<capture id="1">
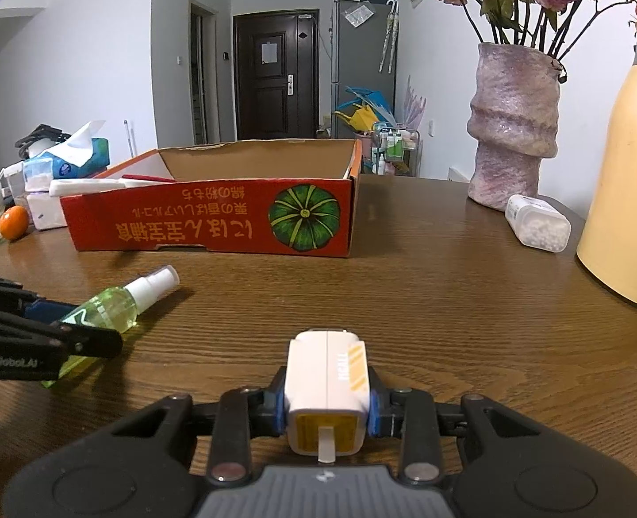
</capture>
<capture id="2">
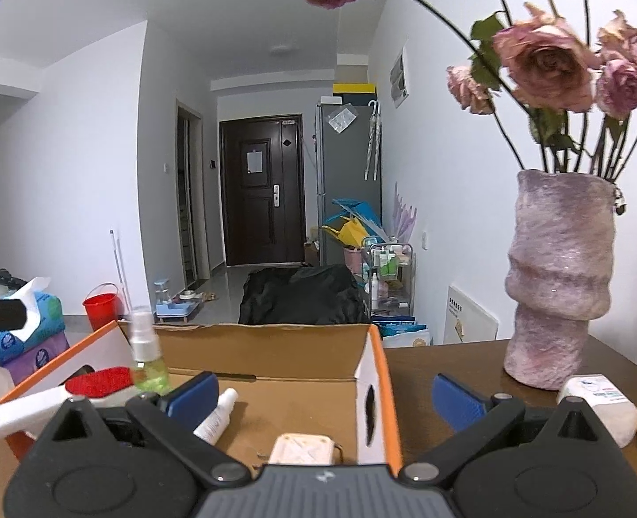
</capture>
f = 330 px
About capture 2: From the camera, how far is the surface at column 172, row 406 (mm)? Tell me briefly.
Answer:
Close to 87 millimeters.
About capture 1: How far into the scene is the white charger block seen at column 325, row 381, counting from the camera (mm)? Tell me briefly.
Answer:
111 millimeters from the camera.
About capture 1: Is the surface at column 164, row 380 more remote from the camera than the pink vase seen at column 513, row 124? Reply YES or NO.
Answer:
NO
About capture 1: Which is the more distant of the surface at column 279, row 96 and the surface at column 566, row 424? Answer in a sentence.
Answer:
The surface at column 279, row 96 sits farther back.
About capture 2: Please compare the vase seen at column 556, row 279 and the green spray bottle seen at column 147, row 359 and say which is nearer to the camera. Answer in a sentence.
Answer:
The green spray bottle is nearer the lens.
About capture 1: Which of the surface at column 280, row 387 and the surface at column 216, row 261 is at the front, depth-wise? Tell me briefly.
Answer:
Closer: the surface at column 280, row 387
